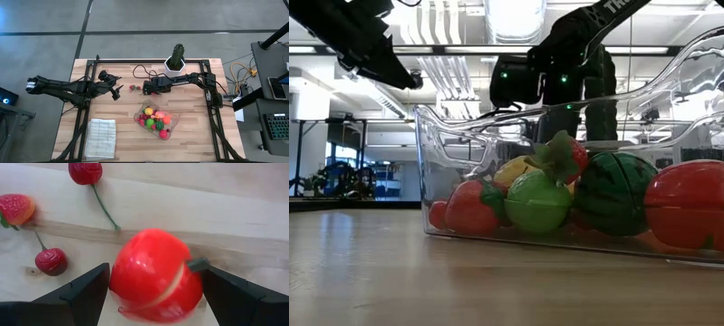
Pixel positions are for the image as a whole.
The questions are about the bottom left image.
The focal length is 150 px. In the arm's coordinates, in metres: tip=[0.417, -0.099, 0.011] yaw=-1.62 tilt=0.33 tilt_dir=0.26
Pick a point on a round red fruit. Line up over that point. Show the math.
Round red fruit: pixel (153, 276)
Going straight down, the gripper lands at: (158, 268)
Gap right in the image ≈ -0.002 m
Gap up in the image ≈ 0.002 m
Image right, in the arm's axes = (cos(yaw), sin(yaw)) = (cos(-1.62), sin(-1.62)) = (-0.049, -0.999)
Image up, in the arm's axes = (-sin(yaw), cos(yaw)) = (0.999, -0.049)
Move = gap right · image right + gap up · image up = -0.002 · (-0.049, -0.999) + 0.002 · (0.999, -0.049) = (0.002, 0.002) m
Goal = tip + move = (0.417, -0.099) + (0.002, 0.002) = (0.419, -0.097) m
Length of the move = √(0.002² + 0.002²) = 0.003 m
Lined up already (within 0.02 m)? 0.003 < 0.02, so yes
